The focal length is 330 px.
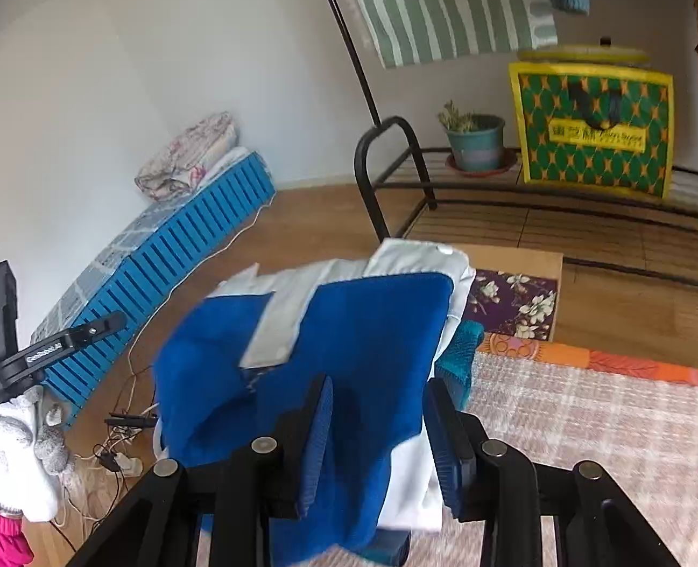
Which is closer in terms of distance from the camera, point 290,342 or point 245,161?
point 290,342

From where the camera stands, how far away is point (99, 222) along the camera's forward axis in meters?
1.841

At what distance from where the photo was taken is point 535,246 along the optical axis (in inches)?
30.76

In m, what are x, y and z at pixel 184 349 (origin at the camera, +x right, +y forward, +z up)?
(-0.178, 0.323, -0.068)

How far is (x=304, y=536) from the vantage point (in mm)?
150

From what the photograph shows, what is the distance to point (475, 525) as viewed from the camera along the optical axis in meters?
0.183

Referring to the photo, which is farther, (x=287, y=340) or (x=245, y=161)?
(x=245, y=161)

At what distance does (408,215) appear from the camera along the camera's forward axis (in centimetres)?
112.3

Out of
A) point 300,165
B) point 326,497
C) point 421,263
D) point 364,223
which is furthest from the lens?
point 300,165

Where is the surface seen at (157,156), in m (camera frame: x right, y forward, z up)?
(-1.083, 1.555, 0.716)

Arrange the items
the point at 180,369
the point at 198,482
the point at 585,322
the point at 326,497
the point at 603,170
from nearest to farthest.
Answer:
the point at 198,482 < the point at 326,497 < the point at 180,369 < the point at 603,170 < the point at 585,322

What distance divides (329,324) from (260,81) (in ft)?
5.143

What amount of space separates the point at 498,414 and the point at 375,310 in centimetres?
14.0

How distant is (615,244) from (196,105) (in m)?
2.192

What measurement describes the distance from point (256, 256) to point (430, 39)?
1084mm

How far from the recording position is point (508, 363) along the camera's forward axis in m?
0.276

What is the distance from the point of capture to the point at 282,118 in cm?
148.5

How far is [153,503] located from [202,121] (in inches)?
80.38

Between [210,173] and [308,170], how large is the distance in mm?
541

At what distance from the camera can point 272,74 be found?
4.282 ft

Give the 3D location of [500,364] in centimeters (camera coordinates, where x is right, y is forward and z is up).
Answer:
(14.0, 27.8, -7.4)

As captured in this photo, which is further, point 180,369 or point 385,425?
point 180,369

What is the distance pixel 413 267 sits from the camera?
0.259 metres
